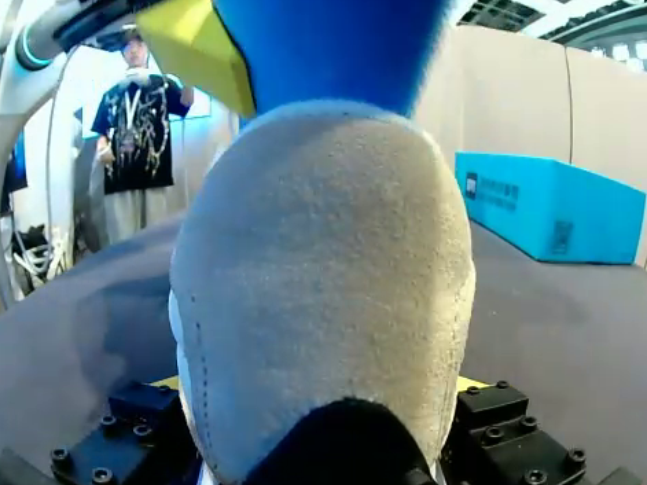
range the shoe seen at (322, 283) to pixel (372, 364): 0.8 inches
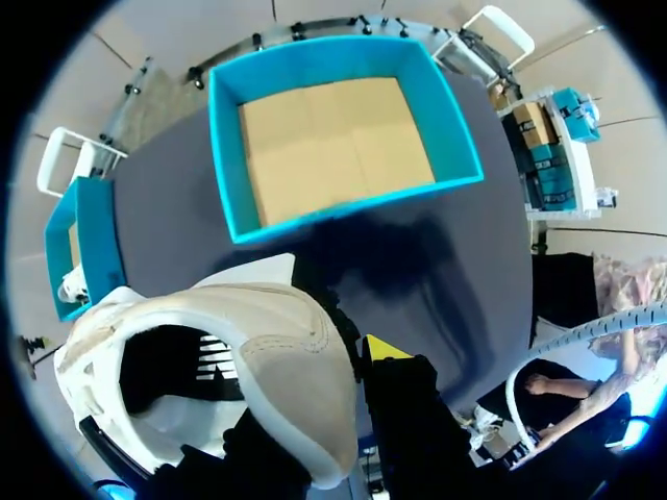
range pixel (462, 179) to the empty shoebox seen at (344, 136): 9.1 inches
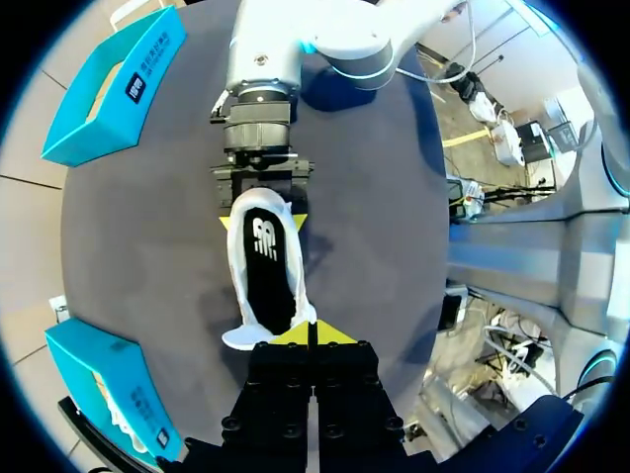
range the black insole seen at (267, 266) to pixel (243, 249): 1.6 inches
